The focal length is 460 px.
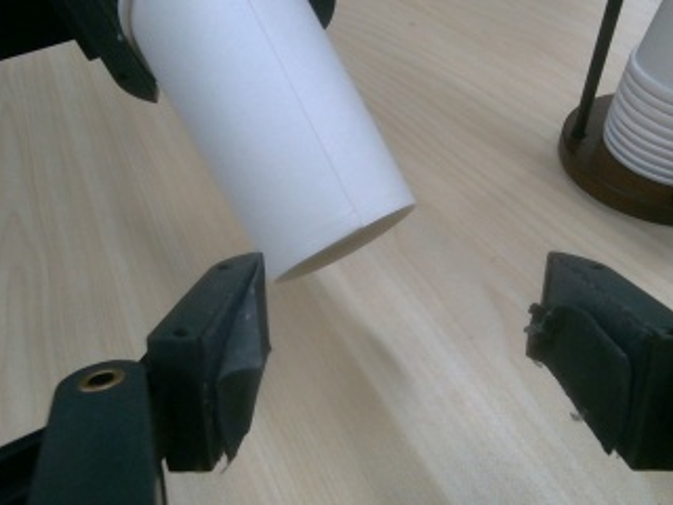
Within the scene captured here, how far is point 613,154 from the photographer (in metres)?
0.232

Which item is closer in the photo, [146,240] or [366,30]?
[146,240]

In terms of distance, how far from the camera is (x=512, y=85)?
309mm

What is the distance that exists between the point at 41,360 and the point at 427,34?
0.347 metres

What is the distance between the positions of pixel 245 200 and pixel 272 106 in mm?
27

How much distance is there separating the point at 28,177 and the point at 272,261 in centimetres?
24.8

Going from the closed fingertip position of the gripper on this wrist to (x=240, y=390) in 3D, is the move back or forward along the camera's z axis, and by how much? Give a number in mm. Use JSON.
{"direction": "back", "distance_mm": 33}

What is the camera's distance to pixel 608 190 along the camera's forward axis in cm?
22.1

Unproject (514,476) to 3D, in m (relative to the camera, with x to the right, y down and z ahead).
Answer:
(0.061, 0.076, 0.152)

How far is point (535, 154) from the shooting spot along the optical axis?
10.19 inches

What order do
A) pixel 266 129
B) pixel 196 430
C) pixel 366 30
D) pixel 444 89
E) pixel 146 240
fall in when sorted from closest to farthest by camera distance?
pixel 196 430
pixel 266 129
pixel 146 240
pixel 444 89
pixel 366 30

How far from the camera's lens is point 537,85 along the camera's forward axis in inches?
12.09

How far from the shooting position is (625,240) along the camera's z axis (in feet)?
0.690

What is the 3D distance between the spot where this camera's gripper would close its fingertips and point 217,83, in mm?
72

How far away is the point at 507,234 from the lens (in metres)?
0.222

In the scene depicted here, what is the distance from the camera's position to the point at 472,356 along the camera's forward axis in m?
0.182

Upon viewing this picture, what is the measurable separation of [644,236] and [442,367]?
0.122 metres

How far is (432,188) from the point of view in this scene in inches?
9.85

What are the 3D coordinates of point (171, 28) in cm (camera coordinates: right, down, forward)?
(-4.5, -6.1, 12.7)

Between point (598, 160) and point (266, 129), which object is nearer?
point (266, 129)

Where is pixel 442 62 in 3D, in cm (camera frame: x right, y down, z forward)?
(8.0, -14.4, 34.0)

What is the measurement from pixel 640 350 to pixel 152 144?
0.308 meters

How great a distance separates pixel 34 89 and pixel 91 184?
0.155m

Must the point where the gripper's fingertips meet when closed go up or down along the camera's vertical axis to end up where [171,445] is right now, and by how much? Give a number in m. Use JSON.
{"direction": "down", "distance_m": 0.023}

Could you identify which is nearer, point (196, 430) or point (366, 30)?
point (196, 430)

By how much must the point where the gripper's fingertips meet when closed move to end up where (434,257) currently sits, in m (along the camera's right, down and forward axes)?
(0.032, -0.004, 0.106)

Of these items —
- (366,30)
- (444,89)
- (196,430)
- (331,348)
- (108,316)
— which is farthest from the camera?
(366,30)
